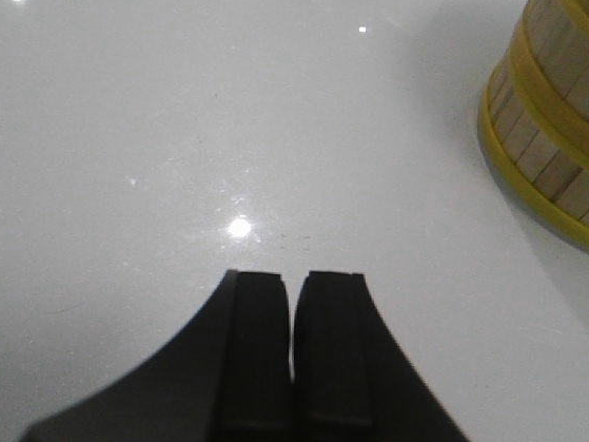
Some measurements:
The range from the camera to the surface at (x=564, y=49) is 29.3 cm.
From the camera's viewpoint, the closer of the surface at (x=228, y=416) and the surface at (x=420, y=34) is the surface at (x=228, y=416).
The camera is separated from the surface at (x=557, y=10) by 29.6 cm.
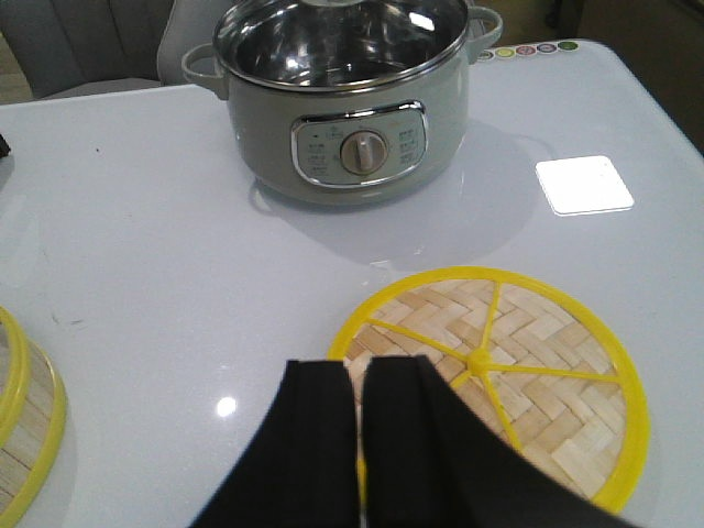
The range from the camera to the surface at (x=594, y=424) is 35.0 cm.
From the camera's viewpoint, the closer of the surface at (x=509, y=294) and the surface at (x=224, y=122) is the surface at (x=509, y=294).
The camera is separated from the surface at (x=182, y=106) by 71.3 cm.
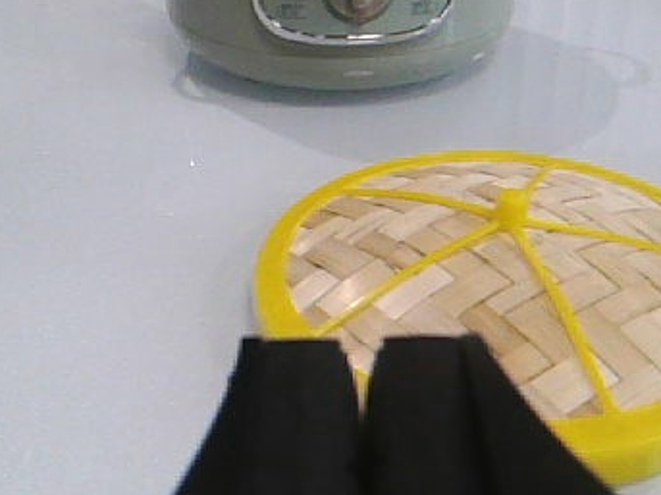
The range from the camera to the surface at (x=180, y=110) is 60.4 cm.
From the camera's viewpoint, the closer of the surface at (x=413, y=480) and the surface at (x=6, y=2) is the surface at (x=413, y=480).
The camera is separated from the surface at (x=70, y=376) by 39.1 cm.
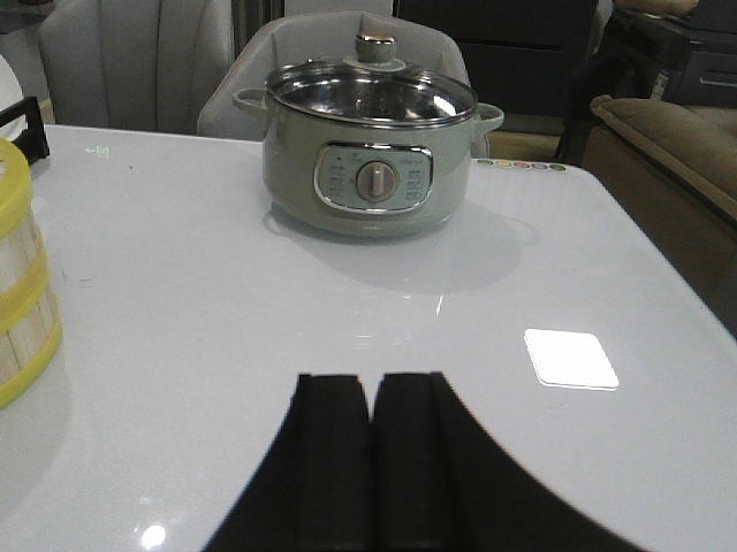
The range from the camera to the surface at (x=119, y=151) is 79.2 cm.
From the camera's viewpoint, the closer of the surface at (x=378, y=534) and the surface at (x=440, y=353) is the surface at (x=378, y=534).
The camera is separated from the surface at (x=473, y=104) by 62.5 cm.
